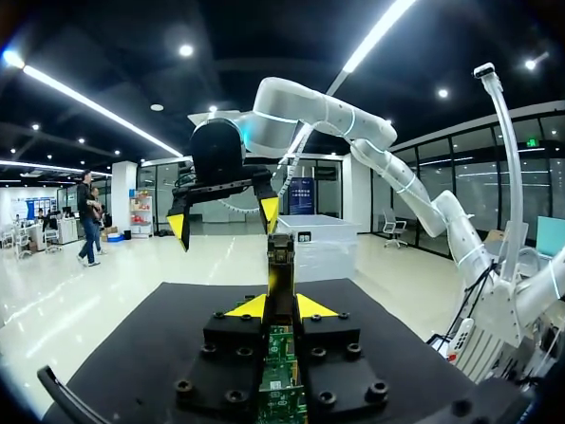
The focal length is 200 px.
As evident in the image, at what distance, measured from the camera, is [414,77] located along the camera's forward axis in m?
1.782

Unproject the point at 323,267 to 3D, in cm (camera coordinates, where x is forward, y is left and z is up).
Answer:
(236.9, -50.3, -67.8)

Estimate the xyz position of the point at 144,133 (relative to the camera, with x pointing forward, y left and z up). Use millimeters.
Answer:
(3090, 2761, 1615)

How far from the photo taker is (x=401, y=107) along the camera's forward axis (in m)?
2.681

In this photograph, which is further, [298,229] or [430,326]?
[298,229]

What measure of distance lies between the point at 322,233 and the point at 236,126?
7.300 ft

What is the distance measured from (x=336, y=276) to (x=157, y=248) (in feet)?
12.836

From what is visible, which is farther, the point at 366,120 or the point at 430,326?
the point at 430,326

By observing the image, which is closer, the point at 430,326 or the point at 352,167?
the point at 430,326

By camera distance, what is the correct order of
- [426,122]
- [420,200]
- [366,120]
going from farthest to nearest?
[426,122], [420,200], [366,120]

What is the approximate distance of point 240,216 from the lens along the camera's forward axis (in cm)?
576.7

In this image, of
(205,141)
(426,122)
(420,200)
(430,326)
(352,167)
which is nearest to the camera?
(205,141)

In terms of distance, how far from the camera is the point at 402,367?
0.224m

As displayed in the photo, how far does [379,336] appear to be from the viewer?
1.100ft

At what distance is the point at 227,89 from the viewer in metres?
2.518

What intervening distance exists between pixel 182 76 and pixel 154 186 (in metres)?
4.434

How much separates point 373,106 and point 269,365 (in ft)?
12.237

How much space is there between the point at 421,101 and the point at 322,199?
3902 millimetres

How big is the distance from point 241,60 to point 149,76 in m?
1.268

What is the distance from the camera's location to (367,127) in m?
0.493

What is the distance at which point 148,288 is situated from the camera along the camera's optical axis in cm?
196.7

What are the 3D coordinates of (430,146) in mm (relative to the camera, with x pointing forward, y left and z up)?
(3399, -3295, 1520)

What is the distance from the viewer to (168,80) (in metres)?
1.970
